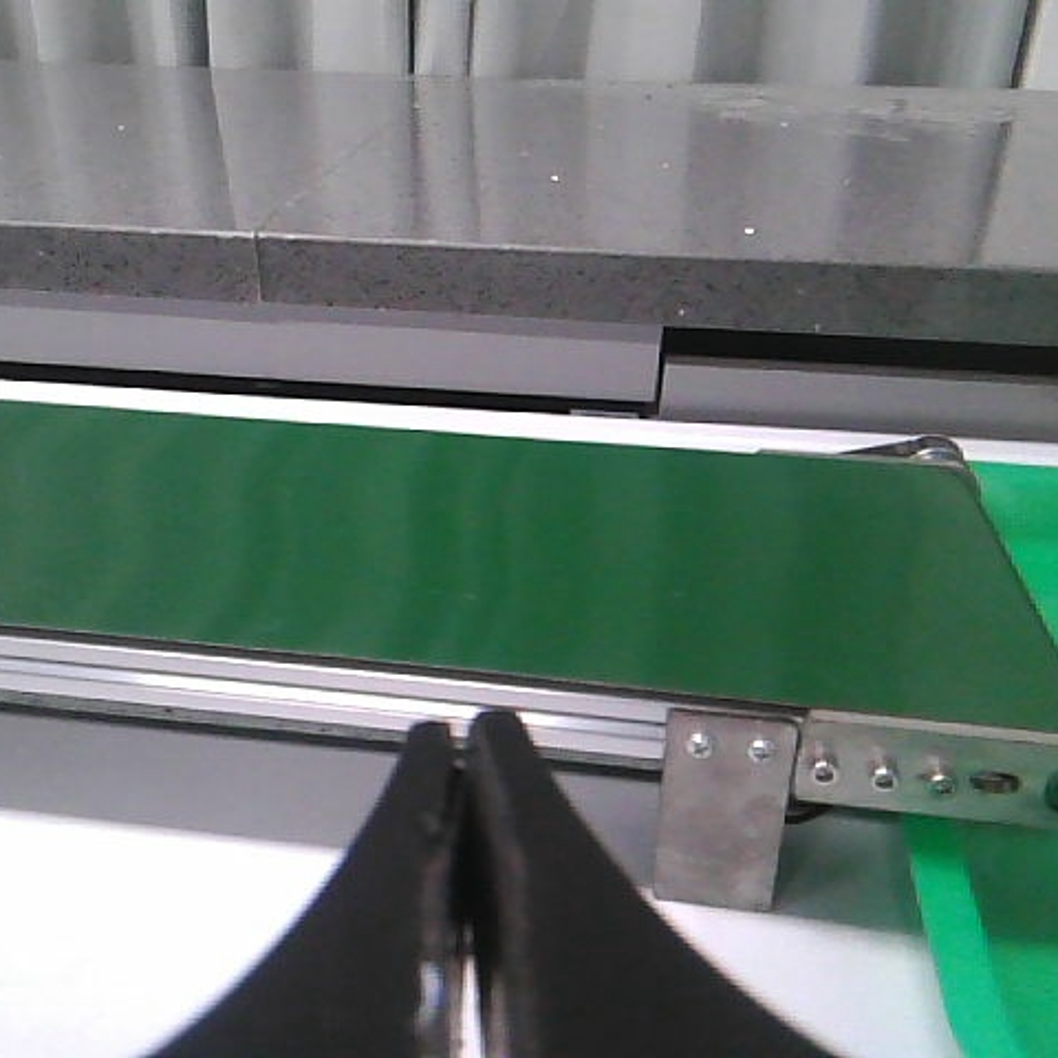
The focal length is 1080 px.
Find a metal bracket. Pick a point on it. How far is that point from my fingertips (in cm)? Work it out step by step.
Where the fingertips would meet: at (483, 801), depth: about 11.7 cm
Metal bracket: at (730, 761), depth: about 29.1 cm
Ahead = object depth - fingertip depth = 29.1 - 11.7 = 17.4 cm
Right of the fingertips: about 7.0 cm
Down from the fingertips: about 3.7 cm
Total distance = sqrt(ahead^2 + right^2 + down^2) = sqrt(17.4^2 + 7.0^2 + 3.7^2) = 19.1 cm
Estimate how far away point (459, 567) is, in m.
0.345
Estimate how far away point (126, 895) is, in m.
0.319
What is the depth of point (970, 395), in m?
0.584
